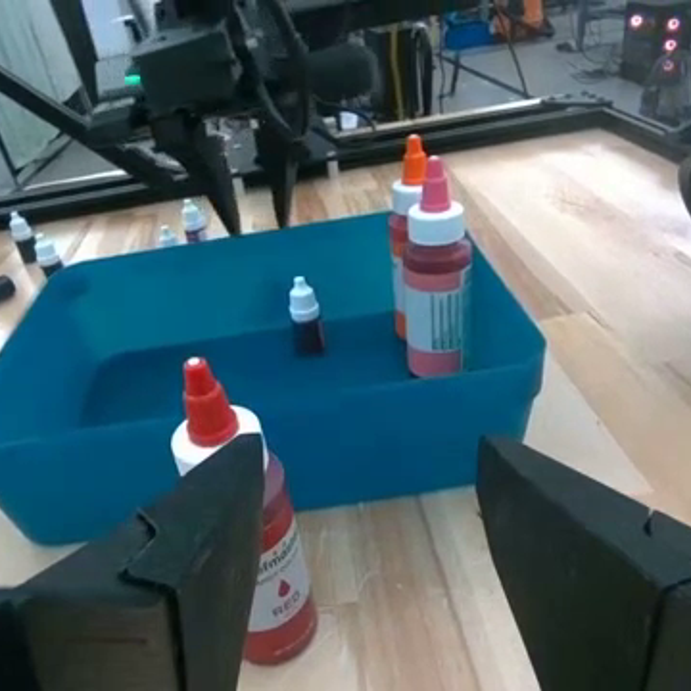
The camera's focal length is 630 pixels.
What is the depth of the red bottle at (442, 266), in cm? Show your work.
Physical size ≈ 3.2 cm
Edges: (404, 266), (469, 266)
Size in pixels = 469 - 404 = 65 px
Depth = focal length * physical size / size in pixels = 630 * 3.2 / 65 = 31.0 cm
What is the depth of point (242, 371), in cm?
39.0
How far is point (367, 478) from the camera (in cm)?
27.3
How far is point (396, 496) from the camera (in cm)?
28.6
